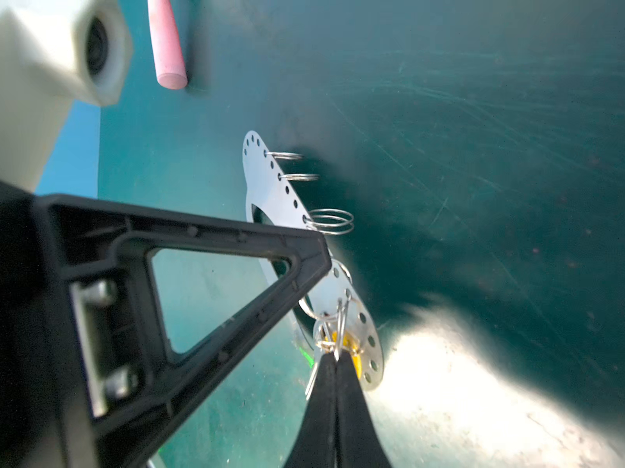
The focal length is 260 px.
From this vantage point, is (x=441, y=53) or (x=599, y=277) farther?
(x=441, y=53)

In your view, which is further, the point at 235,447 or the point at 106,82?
the point at 235,447

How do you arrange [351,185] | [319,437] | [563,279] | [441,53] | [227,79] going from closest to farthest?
[319,437]
[563,279]
[441,53]
[351,185]
[227,79]

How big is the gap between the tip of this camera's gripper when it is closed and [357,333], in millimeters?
43

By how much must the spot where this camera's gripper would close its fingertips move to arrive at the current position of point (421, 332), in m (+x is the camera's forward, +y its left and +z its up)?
(0.025, -0.045, 0.000)

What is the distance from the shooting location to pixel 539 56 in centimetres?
8.6

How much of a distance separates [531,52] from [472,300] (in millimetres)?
93

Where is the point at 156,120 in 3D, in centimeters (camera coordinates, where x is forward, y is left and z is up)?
(31.5, 18.1, 12.6)

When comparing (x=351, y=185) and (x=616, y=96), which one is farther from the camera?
(x=351, y=185)

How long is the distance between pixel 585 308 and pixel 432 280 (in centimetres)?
5.1

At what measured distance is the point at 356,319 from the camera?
0.441 ft

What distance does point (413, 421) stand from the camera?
0.128 metres

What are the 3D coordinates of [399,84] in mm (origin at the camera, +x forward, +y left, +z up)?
(122, -43, 69)

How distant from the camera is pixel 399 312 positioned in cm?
12.9

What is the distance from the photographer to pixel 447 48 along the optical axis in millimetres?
106

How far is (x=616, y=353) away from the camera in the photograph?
0.081 meters

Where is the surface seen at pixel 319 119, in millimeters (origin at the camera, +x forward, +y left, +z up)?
(156, -5, 66)

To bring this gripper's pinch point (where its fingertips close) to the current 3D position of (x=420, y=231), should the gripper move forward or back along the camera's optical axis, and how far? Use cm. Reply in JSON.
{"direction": "forward", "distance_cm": 2.2}

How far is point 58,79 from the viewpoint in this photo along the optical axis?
0.305ft

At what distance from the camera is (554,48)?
0.273 feet

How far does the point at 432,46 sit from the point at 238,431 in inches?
11.01

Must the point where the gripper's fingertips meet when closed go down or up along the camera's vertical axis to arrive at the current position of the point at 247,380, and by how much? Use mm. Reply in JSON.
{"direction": "down", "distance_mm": 62}

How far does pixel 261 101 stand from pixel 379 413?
19.8 cm

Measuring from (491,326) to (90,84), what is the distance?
172 millimetres

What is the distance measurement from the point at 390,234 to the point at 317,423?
0.085 metres

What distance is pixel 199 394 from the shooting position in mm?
82

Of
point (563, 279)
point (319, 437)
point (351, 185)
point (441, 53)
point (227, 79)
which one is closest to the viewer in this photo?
point (319, 437)
